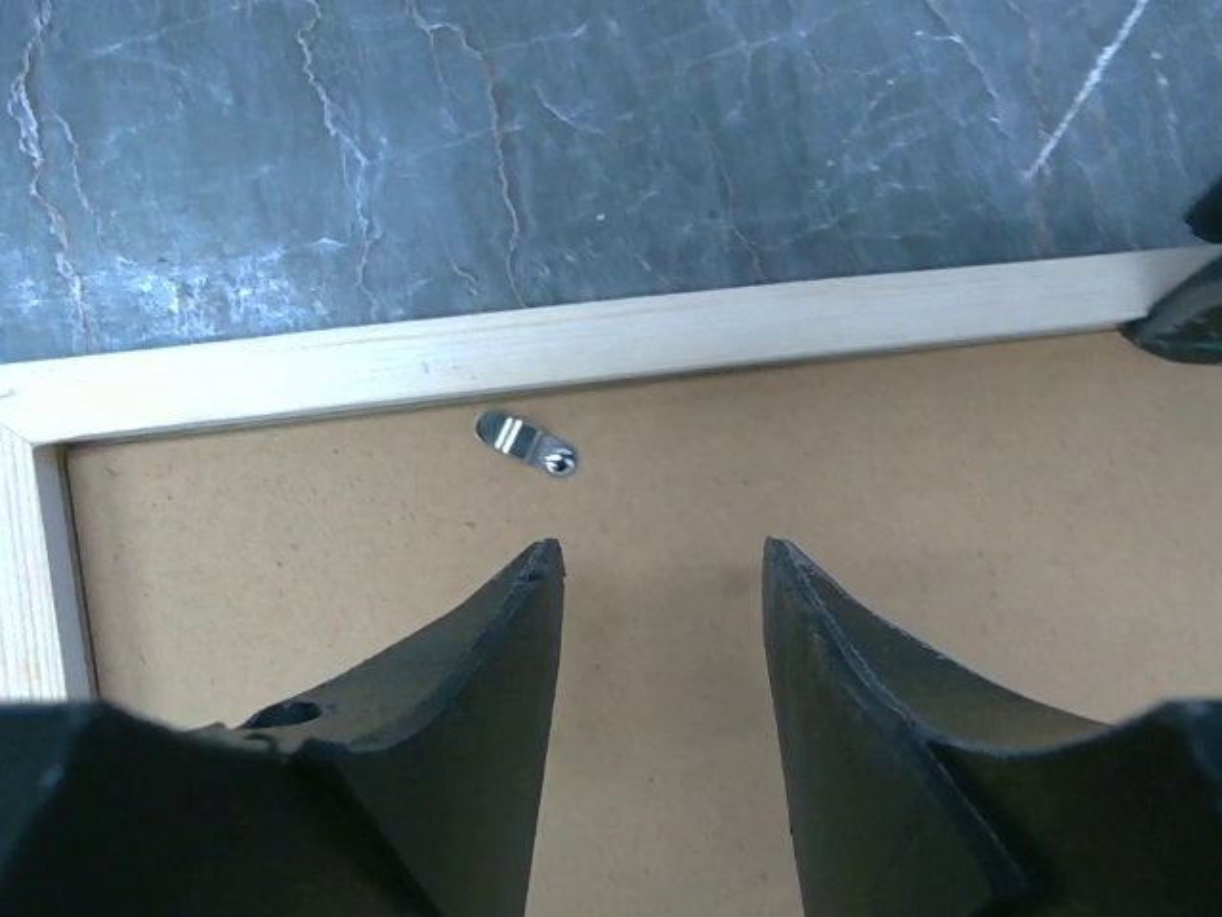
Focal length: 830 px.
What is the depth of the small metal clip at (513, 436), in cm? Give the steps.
True size ≈ 2.4 cm
Endpoints: (477, 420), (578, 466)
Size in the image = √((578 − 477)² + (466 − 420)²) = 111 px
Distance from the camera = focal length × true size / size in the image = 830 × 2.4 / 111 = 17.9 cm
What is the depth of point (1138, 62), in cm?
21.6
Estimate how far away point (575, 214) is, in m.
0.188
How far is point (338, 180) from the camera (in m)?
0.178
